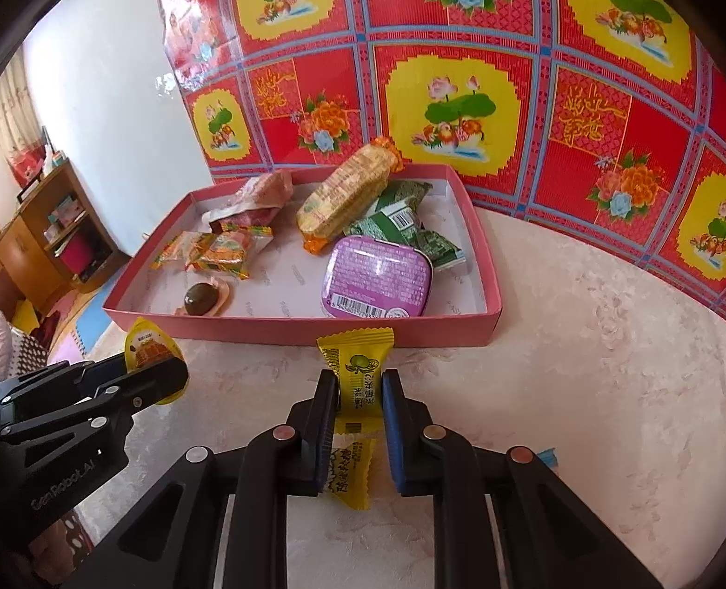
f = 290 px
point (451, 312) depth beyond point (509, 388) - 3.4 centimeters
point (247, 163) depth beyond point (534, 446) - 22.5 centimeters
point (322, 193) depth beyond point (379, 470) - 9.7 centimeters
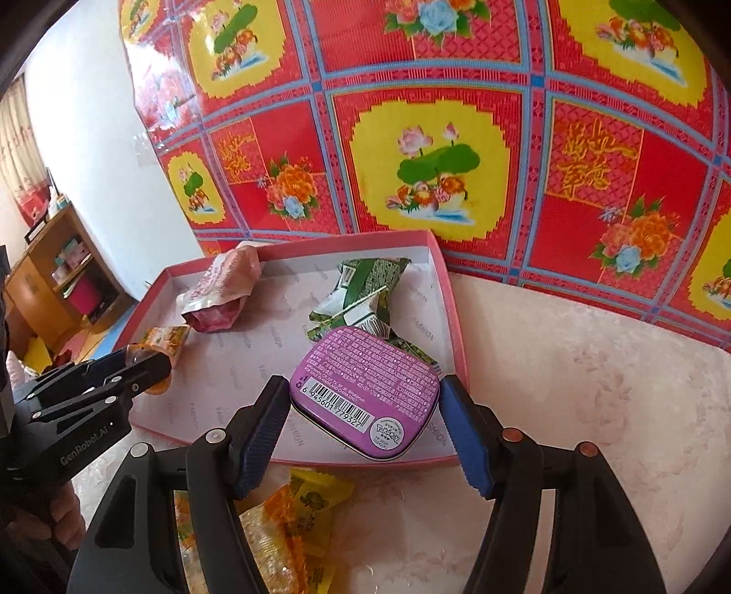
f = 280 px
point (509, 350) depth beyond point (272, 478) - 3.5 centimeters
